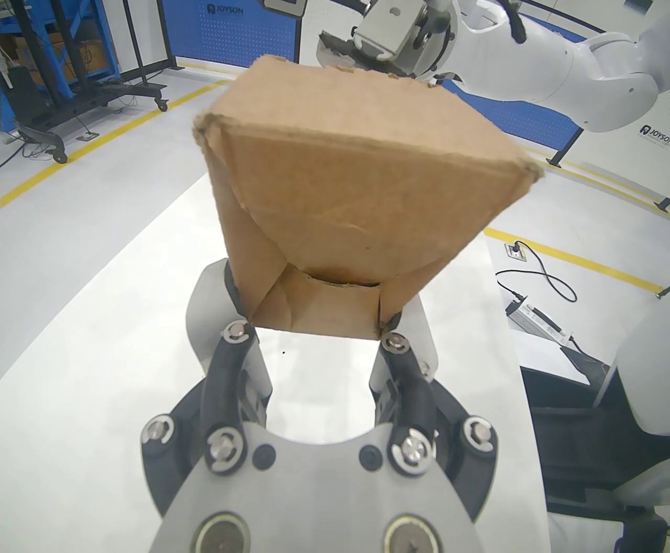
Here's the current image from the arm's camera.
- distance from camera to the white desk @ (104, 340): 27 centimeters
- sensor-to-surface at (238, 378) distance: 8 centimeters
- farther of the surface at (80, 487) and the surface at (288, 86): the surface at (80, 487)
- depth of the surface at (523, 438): 29 centimeters
